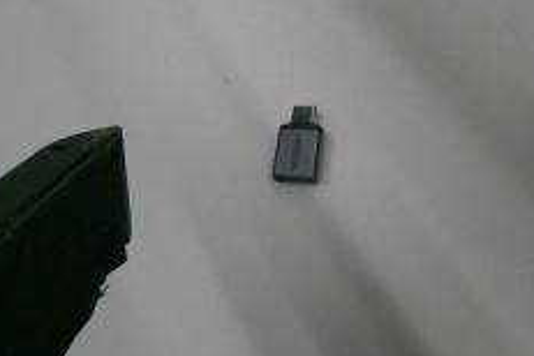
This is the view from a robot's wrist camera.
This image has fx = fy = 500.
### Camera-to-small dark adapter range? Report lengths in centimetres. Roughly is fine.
16

